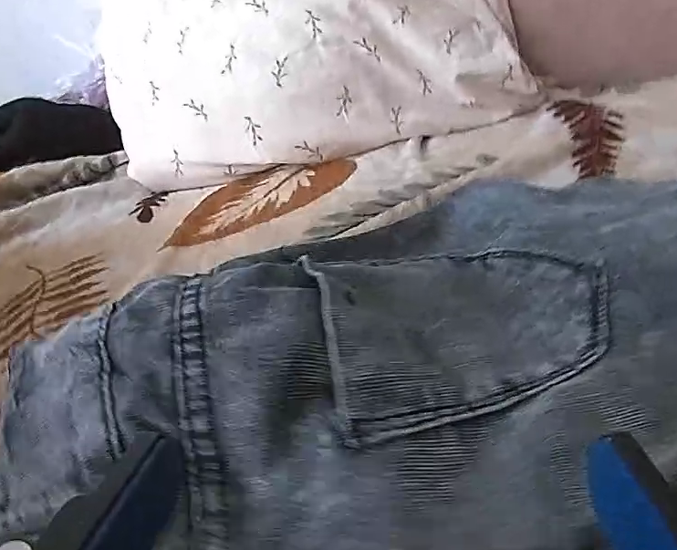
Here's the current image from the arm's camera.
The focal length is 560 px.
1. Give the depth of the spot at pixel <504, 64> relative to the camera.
0.421 m
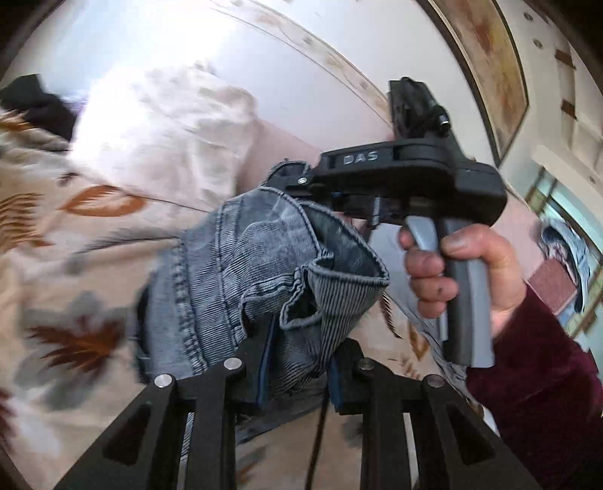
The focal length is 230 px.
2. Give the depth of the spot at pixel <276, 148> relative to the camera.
0.545 m
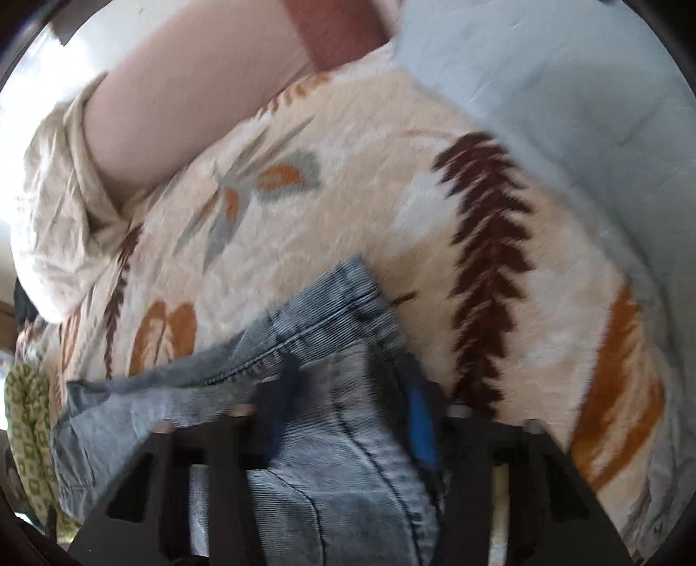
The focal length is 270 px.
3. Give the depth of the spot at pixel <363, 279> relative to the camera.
0.134 m
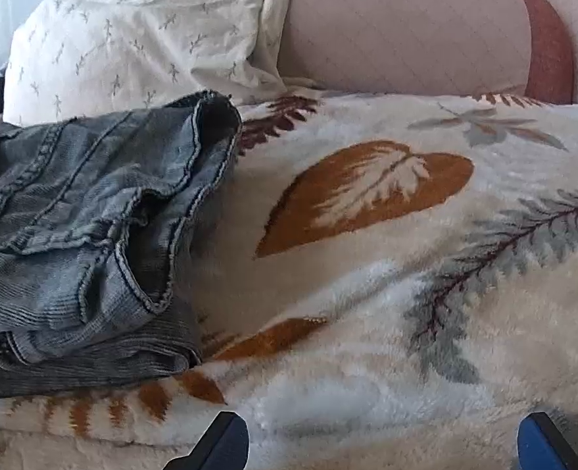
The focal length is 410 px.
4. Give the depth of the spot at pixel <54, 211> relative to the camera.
0.177 m
